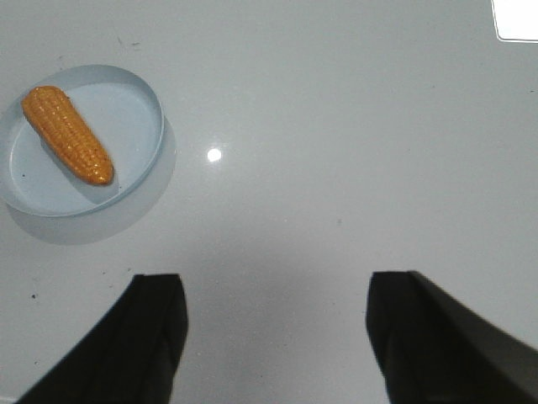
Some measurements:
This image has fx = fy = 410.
Input: What's the corn at (49,111)'s width?
1. 6.2 cm
2. 4.1 cm
Output: 2
Input: depth of the corn at (49,111)
1. 90.8 cm
2. 41.7 cm
3. 197.5 cm
4. 429.7 cm
Output: 2
